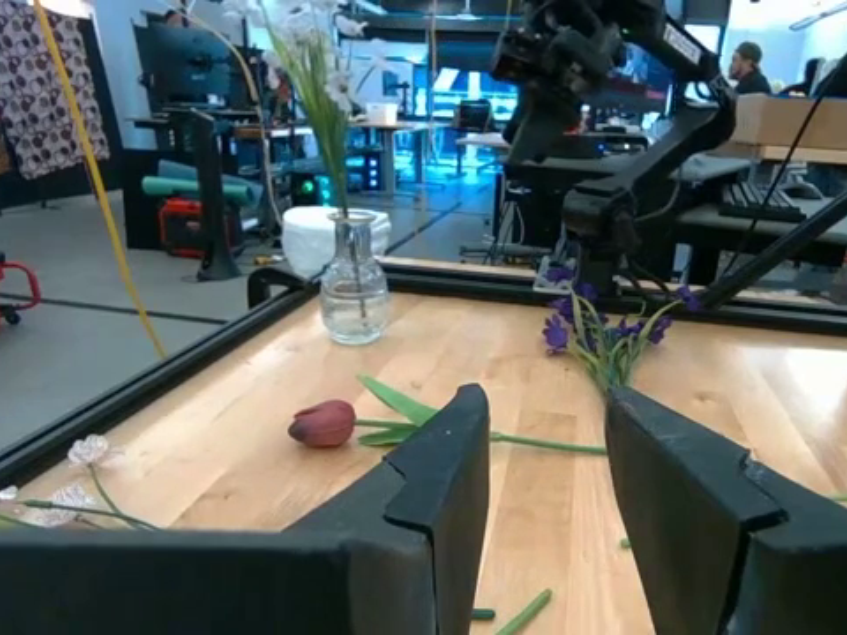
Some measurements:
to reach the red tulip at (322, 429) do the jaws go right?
no
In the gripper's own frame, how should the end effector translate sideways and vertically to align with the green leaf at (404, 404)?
left: 8.8 cm, then down: 17.0 cm
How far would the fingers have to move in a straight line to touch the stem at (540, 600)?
about 22.6 cm
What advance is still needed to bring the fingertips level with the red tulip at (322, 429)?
about 26.1 cm
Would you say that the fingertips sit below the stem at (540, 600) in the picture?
no
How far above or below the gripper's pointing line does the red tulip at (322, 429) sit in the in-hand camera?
down: 15.5 cm
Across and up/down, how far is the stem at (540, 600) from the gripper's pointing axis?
right: 1.2 cm, then down: 18.2 cm
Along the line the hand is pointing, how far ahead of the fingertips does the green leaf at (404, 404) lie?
about 32.6 cm
